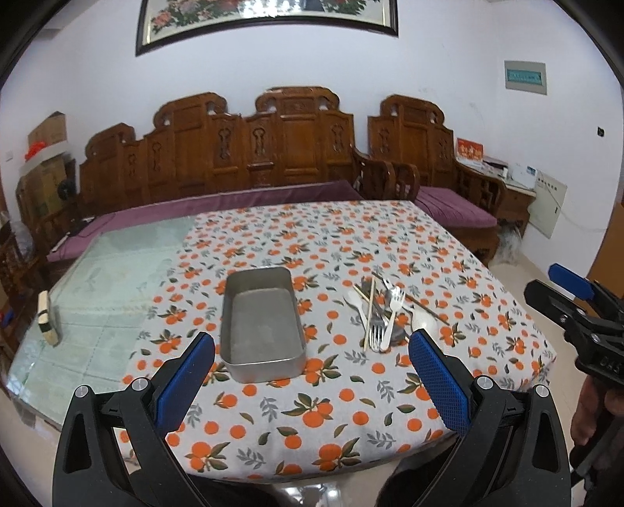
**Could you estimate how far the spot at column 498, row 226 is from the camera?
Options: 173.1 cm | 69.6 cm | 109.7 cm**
109.7 cm

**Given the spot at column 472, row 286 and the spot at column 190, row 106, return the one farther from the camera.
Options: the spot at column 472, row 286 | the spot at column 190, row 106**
the spot at column 190, row 106

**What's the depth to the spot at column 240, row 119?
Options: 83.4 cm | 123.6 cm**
123.6 cm

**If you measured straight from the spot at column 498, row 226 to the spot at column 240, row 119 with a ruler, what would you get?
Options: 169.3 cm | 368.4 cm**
169.3 cm

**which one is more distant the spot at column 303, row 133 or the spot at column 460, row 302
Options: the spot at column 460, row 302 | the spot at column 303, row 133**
the spot at column 303, row 133

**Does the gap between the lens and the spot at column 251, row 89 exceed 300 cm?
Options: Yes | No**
No

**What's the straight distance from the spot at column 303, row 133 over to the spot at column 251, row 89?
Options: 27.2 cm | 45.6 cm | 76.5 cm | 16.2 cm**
45.6 cm

